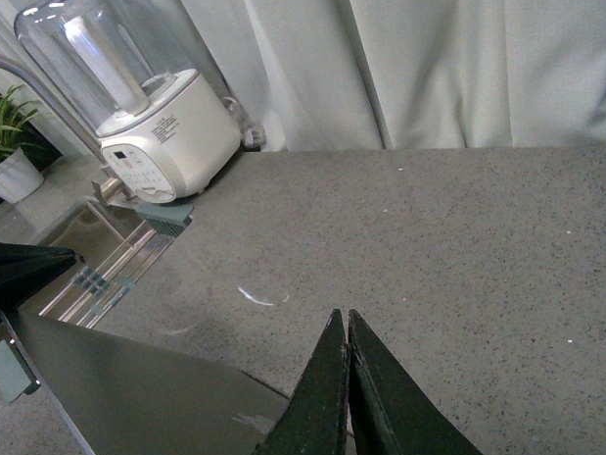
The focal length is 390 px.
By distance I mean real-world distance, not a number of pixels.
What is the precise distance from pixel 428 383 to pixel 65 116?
2.658ft

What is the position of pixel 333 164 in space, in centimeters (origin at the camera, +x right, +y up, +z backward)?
(4.7, 9.7, -60.2)

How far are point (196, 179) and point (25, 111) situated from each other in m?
1.10

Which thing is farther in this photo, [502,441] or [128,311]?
[128,311]

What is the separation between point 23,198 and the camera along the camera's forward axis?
1.38 meters

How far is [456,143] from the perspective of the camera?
502 mm

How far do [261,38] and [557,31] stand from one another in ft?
1.12

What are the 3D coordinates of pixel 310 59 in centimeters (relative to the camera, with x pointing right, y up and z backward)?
(1.0, 21.6, -50.1)

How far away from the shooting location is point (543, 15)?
1.075 ft

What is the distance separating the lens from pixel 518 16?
336 millimetres

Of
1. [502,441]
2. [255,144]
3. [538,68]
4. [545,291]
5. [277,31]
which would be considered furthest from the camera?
[255,144]

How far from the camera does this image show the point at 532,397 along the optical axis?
26.2 centimetres

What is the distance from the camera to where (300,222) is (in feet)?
1.75

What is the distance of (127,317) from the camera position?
55.6cm

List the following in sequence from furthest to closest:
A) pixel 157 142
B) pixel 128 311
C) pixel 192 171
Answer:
pixel 192 171, pixel 157 142, pixel 128 311

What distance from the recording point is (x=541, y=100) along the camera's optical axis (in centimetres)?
38.6

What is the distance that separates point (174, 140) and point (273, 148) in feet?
0.61

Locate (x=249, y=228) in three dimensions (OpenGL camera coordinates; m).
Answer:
(-0.080, -0.002, -0.579)

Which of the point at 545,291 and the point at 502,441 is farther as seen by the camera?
the point at 545,291

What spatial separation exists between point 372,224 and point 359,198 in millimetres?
57

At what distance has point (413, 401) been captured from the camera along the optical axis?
69mm

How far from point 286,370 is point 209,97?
20.77 inches

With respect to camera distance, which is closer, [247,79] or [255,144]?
[247,79]
